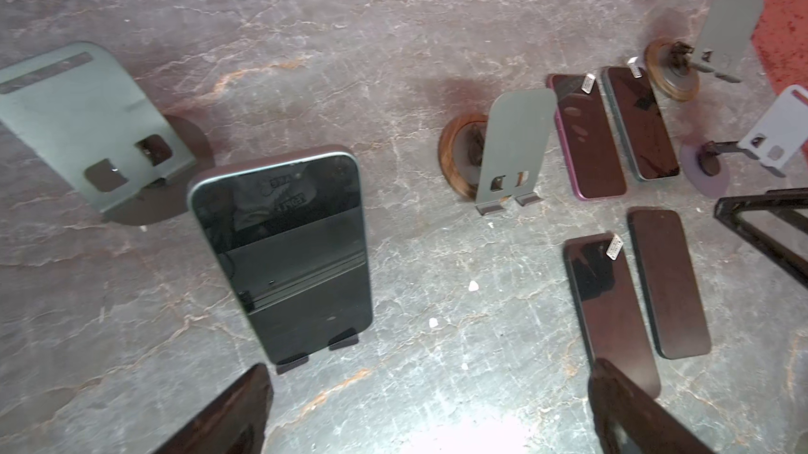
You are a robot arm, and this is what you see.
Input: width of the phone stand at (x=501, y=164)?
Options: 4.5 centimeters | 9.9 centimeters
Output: 9.9 centimeters
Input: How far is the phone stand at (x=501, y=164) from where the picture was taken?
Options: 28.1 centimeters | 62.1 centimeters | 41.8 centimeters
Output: 28.1 centimeters
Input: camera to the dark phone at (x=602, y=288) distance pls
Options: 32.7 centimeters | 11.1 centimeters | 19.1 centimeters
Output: 32.7 centimeters
